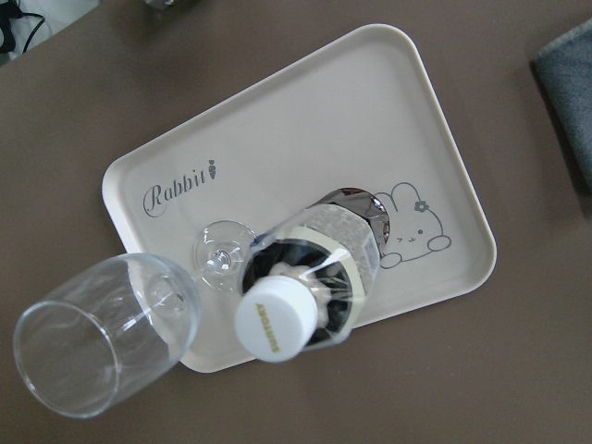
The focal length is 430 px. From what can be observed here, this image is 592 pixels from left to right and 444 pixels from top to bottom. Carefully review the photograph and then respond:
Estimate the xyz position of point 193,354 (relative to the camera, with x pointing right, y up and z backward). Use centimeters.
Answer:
(-10.2, -13.2, -42.1)

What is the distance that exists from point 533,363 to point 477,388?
4.9cm

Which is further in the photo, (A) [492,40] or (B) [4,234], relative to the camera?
(B) [4,234]

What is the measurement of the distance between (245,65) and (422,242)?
0.687 ft

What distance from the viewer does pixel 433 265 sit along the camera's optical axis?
0.349 meters

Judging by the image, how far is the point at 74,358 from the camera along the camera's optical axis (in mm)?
213

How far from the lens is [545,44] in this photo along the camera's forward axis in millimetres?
303

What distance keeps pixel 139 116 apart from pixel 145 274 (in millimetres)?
203

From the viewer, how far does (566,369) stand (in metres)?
0.336

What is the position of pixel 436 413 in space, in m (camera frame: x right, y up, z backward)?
(0.120, -0.167, -0.370)

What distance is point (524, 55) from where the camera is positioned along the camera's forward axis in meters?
0.308

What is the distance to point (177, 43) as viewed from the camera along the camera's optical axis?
37.5 centimetres

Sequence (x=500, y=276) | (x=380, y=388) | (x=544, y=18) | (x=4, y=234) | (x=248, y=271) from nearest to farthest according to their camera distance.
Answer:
(x=248, y=271)
(x=544, y=18)
(x=500, y=276)
(x=380, y=388)
(x=4, y=234)

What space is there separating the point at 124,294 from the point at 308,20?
251mm

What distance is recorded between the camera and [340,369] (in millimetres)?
386

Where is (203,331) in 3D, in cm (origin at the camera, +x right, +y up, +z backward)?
(-9.2, -10.8, -41.7)

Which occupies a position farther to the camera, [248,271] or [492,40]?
[492,40]

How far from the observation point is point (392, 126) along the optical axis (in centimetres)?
33.9

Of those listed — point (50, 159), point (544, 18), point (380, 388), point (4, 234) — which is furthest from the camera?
point (4, 234)

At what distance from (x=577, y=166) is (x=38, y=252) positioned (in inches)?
20.00

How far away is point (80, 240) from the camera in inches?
17.31

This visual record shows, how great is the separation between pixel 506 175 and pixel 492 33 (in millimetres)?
104

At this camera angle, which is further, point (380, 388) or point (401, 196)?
point (380, 388)
